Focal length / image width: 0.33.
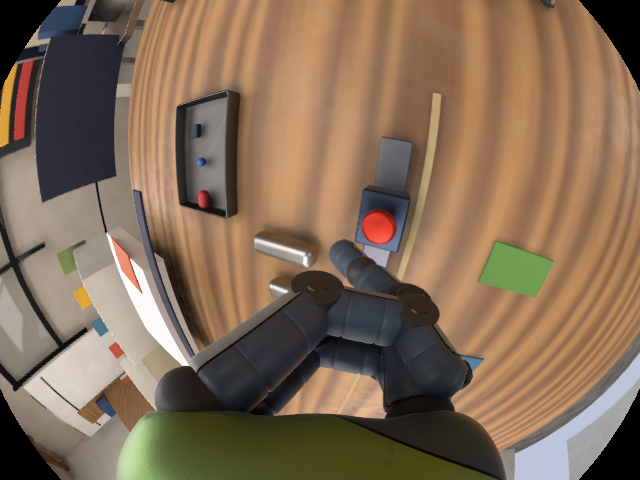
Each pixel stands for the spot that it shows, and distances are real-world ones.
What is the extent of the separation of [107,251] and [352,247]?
1031 mm

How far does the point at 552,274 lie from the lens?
5.16 inches

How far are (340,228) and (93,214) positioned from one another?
2874 millimetres

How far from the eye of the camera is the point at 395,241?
0.527ft

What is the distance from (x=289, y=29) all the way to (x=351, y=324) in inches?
10.72

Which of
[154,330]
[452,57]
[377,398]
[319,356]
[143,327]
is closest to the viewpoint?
[319,356]

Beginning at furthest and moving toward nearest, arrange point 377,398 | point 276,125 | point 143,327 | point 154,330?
1. point 143,327
2. point 154,330
3. point 377,398
4. point 276,125

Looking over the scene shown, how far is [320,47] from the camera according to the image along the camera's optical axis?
0.491 ft

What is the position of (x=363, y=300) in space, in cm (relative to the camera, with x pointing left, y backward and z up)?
(-1.3, -6.3, -1.9)

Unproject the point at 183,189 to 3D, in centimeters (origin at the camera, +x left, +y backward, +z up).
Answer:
(21.6, -28.3, 8.0)

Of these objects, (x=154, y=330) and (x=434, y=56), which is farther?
(x=154, y=330)

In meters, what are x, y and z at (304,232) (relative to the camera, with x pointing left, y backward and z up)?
(0.017, -0.236, 0.008)

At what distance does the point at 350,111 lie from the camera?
16.9cm

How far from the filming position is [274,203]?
238 mm

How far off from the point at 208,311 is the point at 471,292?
19.19 inches

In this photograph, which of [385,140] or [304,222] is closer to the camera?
[385,140]

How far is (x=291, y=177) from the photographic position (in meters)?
0.217

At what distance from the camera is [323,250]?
0.235 metres

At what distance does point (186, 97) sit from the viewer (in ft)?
0.758

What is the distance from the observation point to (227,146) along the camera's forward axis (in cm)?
21.2

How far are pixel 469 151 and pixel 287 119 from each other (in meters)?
0.177

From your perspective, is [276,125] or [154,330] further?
[154,330]
